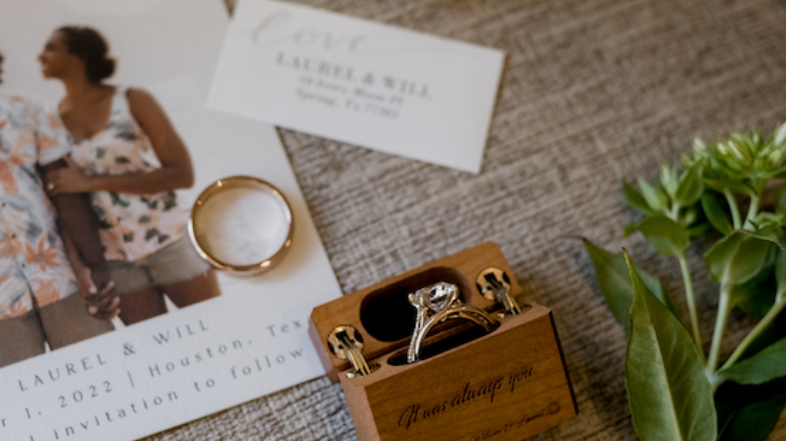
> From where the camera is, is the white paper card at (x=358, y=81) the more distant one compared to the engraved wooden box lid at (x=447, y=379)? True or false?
True.
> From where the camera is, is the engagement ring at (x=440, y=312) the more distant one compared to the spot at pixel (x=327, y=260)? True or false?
False.
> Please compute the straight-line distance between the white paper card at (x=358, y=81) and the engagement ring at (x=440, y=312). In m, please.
0.072 m.
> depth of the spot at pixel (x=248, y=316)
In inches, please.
8.1 in.
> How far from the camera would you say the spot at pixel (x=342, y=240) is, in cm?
21.2 cm.
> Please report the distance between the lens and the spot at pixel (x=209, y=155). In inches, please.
8.4 in.
